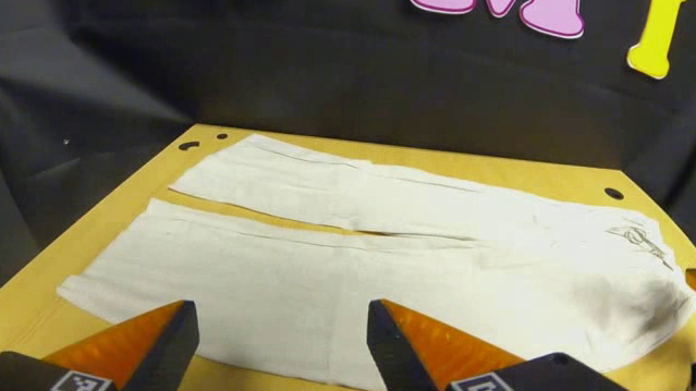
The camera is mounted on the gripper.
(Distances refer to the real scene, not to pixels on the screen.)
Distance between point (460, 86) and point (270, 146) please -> 39.2 centimetres
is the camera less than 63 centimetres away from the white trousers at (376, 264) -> Yes
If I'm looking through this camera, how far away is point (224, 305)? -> 34.5 centimetres
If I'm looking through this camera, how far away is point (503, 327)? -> 35.0 centimetres
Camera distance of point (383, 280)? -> 40.9 centimetres
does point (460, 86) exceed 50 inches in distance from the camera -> No
